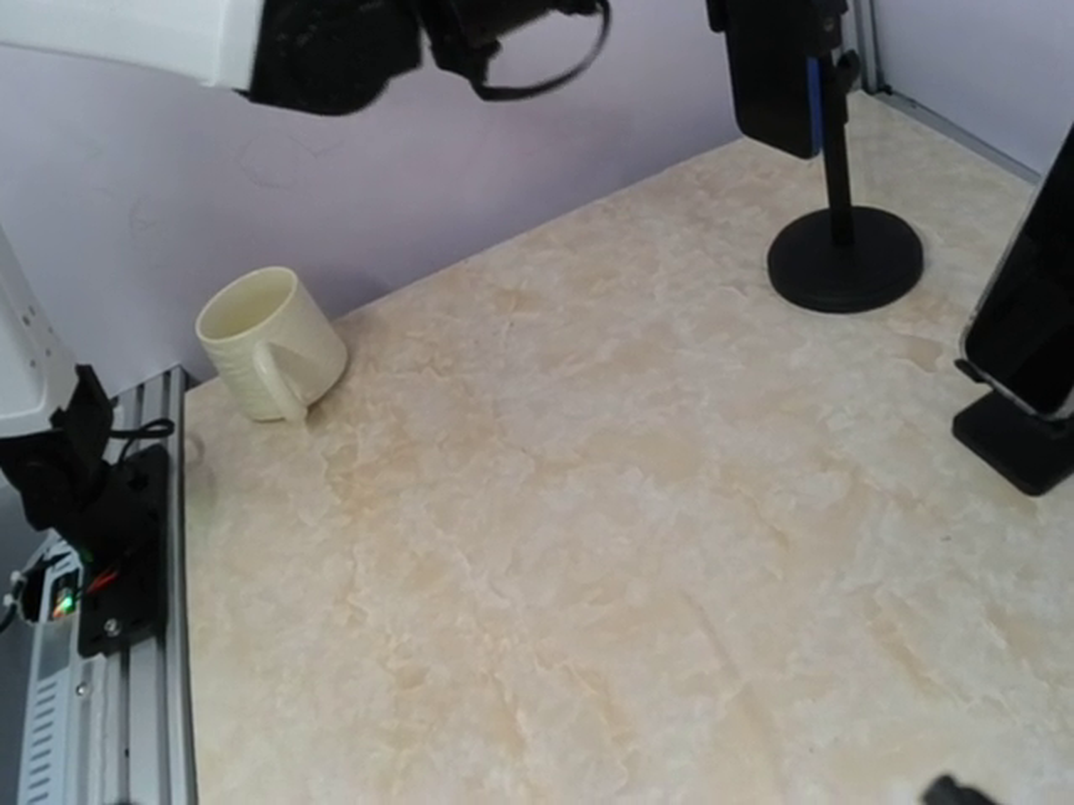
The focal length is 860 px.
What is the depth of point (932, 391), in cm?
49.4
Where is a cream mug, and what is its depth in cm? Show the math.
Location: (277, 353)
Edge pixels: (223, 380), (324, 313)
Apparent size = √((324 − 223)² + (380 − 313)²) = 121 px
Actual size ≈ 9.5 cm
Depth = focal length × actual size ÷ apparent size = 860 × 9.5 ÷ 121 = 67.5 cm
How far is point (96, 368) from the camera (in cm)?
76.3
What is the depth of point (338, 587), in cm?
52.7
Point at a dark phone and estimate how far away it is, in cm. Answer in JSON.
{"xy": [774, 74], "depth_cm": 47.7}
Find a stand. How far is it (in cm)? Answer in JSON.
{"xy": [848, 259], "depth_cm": 58.0}
